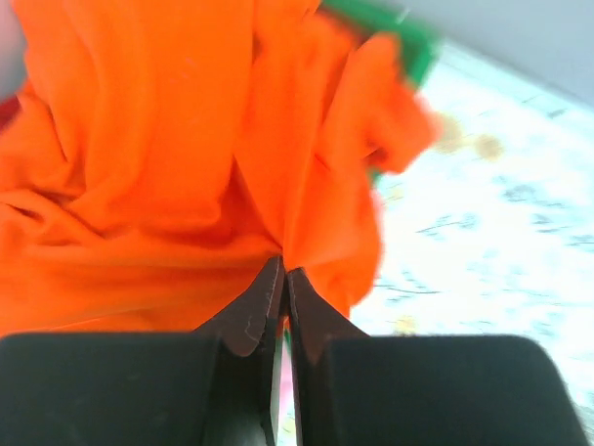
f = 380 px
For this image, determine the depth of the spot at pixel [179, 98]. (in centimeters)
Close to 20.0 centimeters.
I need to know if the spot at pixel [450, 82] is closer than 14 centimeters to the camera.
nope
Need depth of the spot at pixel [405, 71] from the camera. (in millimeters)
Around 271 millimeters.
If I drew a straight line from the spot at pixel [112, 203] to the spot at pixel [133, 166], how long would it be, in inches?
Estimated: 0.8 inches.
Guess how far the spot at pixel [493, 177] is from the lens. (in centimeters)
It's 32.5 centimeters away.
